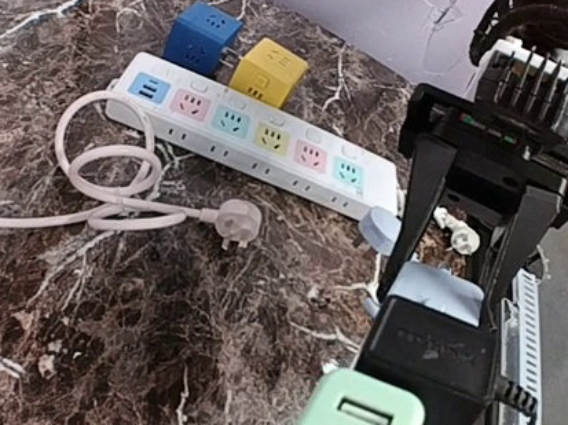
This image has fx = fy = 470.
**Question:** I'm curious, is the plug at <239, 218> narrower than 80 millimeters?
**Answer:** yes

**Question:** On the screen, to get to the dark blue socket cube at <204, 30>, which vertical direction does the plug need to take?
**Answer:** up

